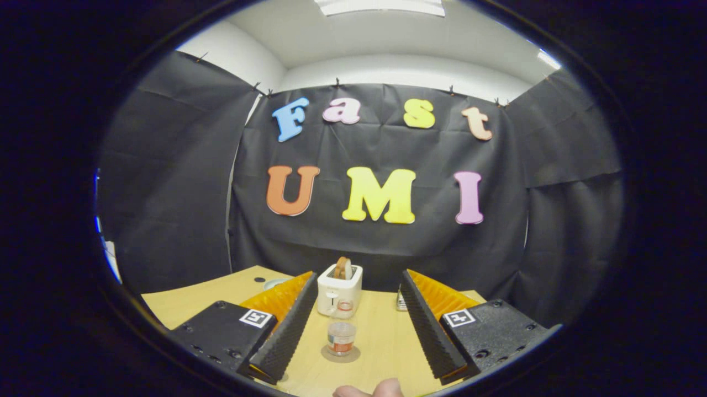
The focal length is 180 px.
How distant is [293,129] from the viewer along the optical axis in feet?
3.506

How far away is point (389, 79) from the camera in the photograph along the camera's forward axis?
106.8 centimetres

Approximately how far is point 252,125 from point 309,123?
0.522 meters

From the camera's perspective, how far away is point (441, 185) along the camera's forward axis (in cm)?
82.1

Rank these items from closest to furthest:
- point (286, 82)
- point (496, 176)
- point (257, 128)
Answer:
point (496, 176) < point (257, 128) < point (286, 82)

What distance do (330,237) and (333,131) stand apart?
2.321ft

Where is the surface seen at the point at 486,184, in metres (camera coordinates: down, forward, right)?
(-0.123, 0.761, 0.660)

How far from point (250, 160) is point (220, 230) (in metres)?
0.574

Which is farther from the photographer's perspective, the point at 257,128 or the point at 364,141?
the point at 257,128

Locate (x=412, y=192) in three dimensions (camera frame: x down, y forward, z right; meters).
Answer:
(-0.069, 0.842, 0.259)

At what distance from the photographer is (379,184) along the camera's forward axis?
88.2cm

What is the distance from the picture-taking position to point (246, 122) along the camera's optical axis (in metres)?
1.098

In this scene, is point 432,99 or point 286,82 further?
point 286,82

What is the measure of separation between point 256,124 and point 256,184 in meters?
0.597

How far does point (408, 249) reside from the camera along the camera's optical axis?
785 mm

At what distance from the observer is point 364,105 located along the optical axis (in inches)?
39.87

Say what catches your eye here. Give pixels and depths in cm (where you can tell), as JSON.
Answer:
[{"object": "white toaster", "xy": [339, 289], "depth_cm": 46.2}, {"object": "wooden table", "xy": [386, 342]}, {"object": "round grey coaster", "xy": [341, 355]}]

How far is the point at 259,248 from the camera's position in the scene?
940 millimetres
